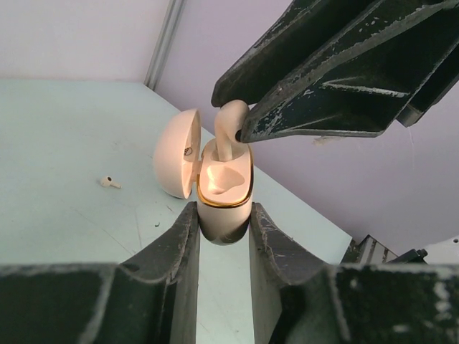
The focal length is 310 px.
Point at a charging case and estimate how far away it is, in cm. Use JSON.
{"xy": [223, 179], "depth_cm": 12.1}
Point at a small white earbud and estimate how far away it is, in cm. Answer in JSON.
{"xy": [229, 118], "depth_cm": 11.6}
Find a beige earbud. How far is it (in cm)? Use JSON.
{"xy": [107, 182], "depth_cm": 47.1}
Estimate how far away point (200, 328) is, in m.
0.348
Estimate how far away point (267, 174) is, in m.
0.804
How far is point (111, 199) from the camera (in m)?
0.455
